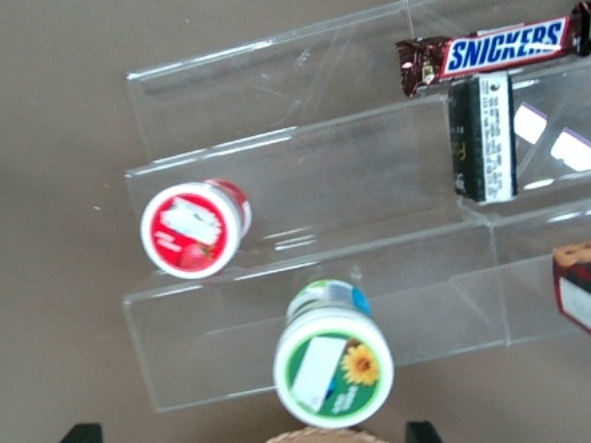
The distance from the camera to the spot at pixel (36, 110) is 457 mm.
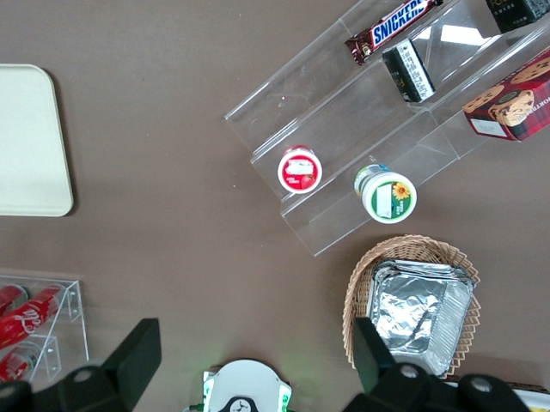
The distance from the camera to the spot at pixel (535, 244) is 599 mm.
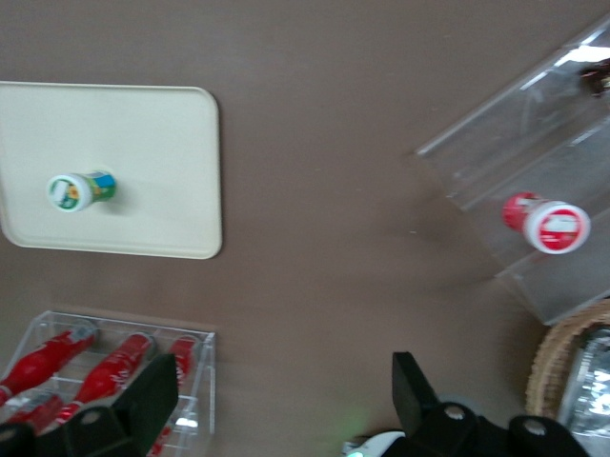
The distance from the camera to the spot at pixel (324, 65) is 516 mm.
